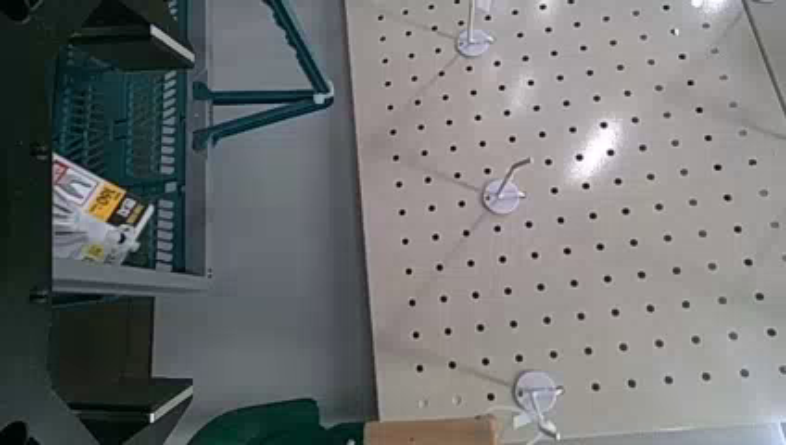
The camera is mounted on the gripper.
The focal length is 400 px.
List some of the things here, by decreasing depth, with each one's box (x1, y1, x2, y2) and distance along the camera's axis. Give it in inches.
1. white pegboard hook: [456, 0, 495, 57]; 16.5 in
2. white pegboard hook: [482, 158, 532, 215]; 14.7 in
3. beige pegboard: [347, 0, 786, 436]; 14.4 in
4. green plastic basket: [52, 46, 187, 273]; 13.6 in
5. white pegboard hook: [513, 371, 565, 443]; 13.2 in
6. yellow and white package: [52, 156, 154, 265]; 11.4 in

